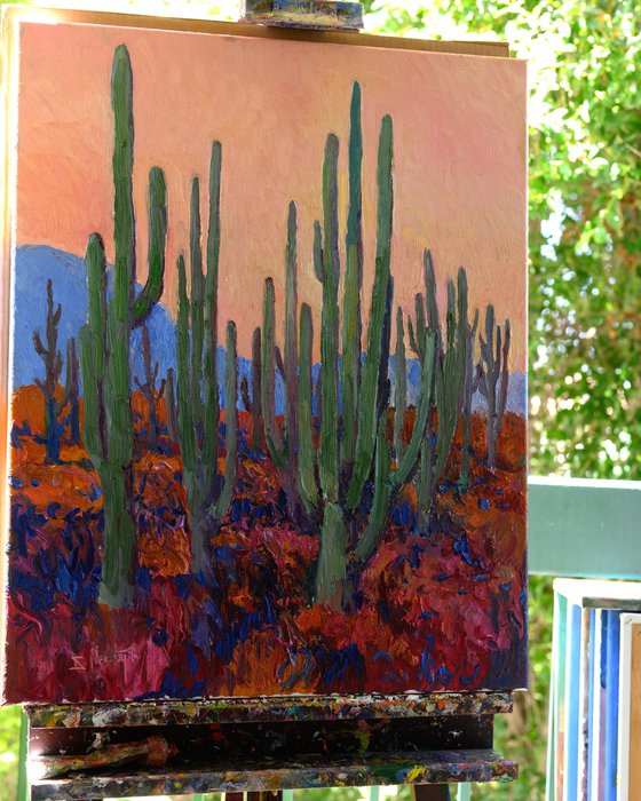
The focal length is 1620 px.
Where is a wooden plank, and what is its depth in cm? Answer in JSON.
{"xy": [269, 710], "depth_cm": 123.4}
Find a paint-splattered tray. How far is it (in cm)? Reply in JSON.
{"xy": [286, 774], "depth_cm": 122.8}
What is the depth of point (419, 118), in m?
1.261
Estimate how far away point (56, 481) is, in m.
1.196
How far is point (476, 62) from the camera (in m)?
1.276
